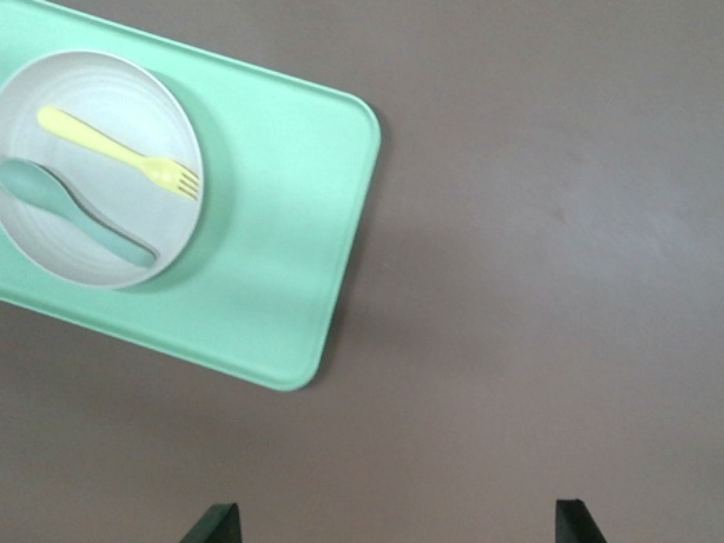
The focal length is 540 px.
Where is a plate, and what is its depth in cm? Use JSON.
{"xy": [97, 86], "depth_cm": 46.1}
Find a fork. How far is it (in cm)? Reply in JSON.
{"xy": [169, 174], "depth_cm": 46.5}
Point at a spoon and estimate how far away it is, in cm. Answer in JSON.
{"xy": [26, 181], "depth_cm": 46.7}
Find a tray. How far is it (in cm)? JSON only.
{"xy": [242, 306], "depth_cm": 48.5}
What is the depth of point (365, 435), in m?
0.497
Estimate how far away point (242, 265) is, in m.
0.479
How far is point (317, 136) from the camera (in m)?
0.455
